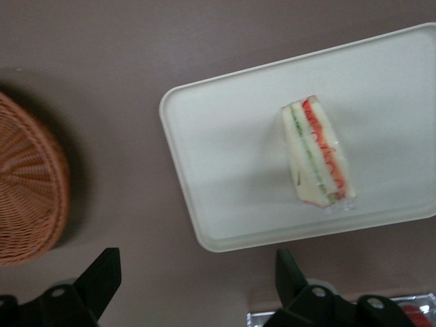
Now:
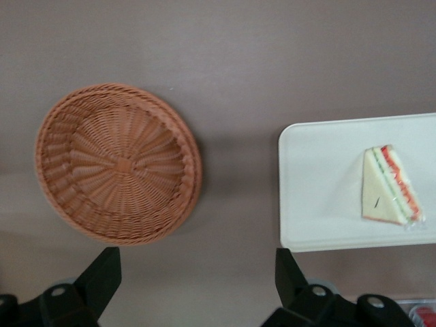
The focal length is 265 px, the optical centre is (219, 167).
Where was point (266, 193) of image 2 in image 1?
[167, 183]
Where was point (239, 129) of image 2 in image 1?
[111, 106]
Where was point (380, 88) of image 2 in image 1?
[282, 15]
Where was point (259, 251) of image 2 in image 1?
[180, 255]
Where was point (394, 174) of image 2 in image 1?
[315, 135]
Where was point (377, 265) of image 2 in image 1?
[334, 258]
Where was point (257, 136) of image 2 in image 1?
[136, 112]
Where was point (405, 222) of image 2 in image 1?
[326, 202]
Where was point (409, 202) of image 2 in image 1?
[332, 173]
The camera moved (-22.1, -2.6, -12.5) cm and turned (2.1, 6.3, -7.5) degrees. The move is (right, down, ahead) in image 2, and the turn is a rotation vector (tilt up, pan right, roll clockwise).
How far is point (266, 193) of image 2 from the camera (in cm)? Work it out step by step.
Same point in image 1: (167, 183)
Lens distortion: small
Corrected for the turn = (167, 183) rotated by (-2.1, -6.3, 7.5) degrees = (133, 184)
Shift in x = 133 − 266 = -133 px
Pixels from centre = 133 − 219 = -86 px
Depth = (focal length × move right − pixels from centre × move ahead) / shift = (265 × (-22.1) − (-86) × (-12.5)) / (-133) = (-5856.5 − 1075) / (-133) = -6931.5 / (-133) = 52.1 cm
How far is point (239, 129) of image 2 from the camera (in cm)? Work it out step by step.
Same point in image 1: (111, 106)
Lens distortion: small
Corrected for the turn = (111, 106) rotated by (-2.1, -6.3, 7.5) degrees = (85, 97)
Shift in x = 85 − 239 = -154 px
Pixels from centre = 85 − 219 = -134 px
Depth = (focal length × move right − pixels from centre × move ahead) / shift = (265 × (-22.1) − (-134) × (-12.5)) / (-154) = (-5856.5 − 1675) / (-154) = -7531.5 / (-154) = 48.9 cm
